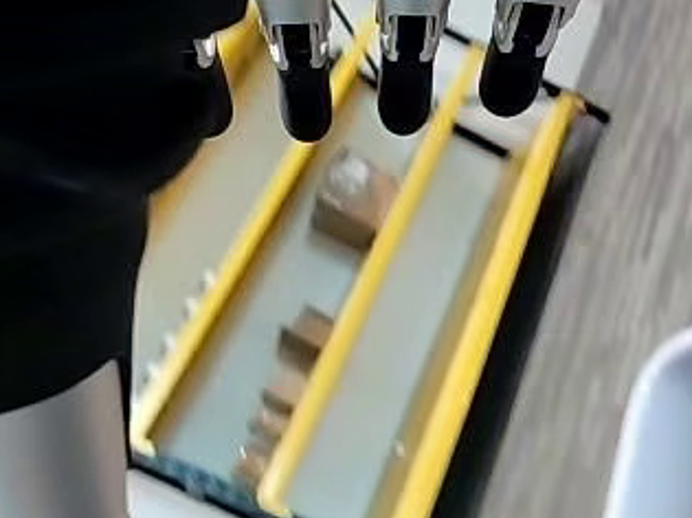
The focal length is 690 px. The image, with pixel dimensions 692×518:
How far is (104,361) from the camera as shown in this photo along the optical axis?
78 millimetres

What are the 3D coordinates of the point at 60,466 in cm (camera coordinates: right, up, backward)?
(-3.1, -2.3, -7.8)

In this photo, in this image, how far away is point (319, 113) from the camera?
191 mm

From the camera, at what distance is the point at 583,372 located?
1.376 m

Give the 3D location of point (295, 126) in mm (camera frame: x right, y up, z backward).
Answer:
(-14, 37, -194)

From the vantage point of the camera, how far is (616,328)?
1328 mm

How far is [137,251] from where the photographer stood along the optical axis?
75 millimetres

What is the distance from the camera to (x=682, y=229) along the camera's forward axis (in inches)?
49.79

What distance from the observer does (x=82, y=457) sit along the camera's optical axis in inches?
3.16

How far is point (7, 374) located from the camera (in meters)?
0.068

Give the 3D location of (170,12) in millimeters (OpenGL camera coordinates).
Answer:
(-14, 20, -57)

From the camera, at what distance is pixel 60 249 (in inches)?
2.48
